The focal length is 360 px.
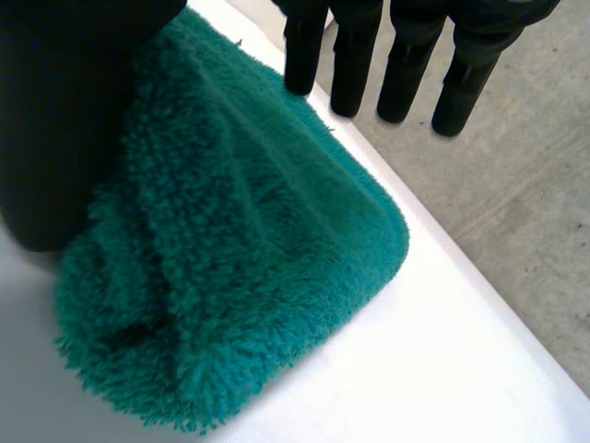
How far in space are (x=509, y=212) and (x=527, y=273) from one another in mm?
100

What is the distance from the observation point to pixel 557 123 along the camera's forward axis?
0.56 metres

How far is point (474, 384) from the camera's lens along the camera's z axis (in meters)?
0.25

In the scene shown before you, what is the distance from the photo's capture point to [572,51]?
1.843ft

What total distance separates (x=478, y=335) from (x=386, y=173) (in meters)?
0.38

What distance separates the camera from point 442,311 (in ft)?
0.97

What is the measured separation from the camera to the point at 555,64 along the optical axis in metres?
0.57

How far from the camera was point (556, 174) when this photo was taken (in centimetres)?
55.7

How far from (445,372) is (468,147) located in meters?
0.52

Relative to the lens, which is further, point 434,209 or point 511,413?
point 434,209

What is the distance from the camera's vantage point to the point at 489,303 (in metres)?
0.49

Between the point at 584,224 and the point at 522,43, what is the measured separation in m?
0.32

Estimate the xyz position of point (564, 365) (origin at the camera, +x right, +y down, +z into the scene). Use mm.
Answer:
(394, 212, 520)

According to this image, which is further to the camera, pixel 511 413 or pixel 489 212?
pixel 489 212

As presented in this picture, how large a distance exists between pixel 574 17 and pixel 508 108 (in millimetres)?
155

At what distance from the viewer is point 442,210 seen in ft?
2.15

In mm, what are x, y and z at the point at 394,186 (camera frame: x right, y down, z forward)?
(173, -53, 613)

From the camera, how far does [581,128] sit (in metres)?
0.54

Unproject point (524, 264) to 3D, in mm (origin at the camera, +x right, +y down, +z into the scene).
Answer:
(366, 72, 567)

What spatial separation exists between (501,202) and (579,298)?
17.6 cm
